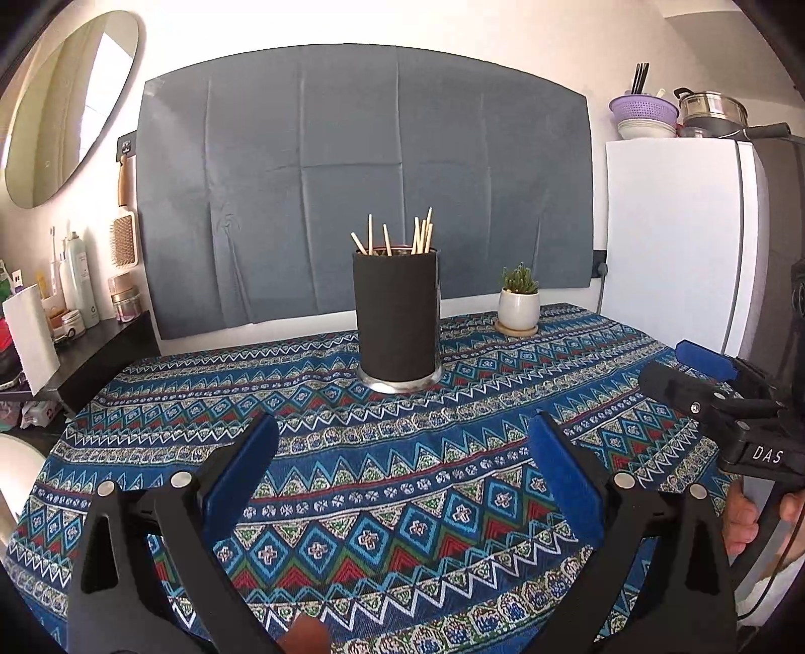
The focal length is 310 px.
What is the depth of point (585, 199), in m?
0.73
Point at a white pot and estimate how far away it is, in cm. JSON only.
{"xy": [519, 302], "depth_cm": 50.2}
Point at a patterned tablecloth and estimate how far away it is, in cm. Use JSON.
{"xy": [402, 483], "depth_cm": 23.4}
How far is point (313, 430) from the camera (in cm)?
30.0
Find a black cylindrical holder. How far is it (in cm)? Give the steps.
Location: (397, 314)
Edge pixels: (357, 321), (438, 318)
Size in pixels = √((438 − 357)² + (321 − 318)²) = 81 px
Real size ≈ 9.8 cm
Depth = focal length × real size / size in pixels = 310 × 9.8 / 81 = 37.5 cm
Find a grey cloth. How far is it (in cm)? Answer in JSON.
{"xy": [362, 176], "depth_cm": 56.5}
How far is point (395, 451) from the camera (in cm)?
27.2
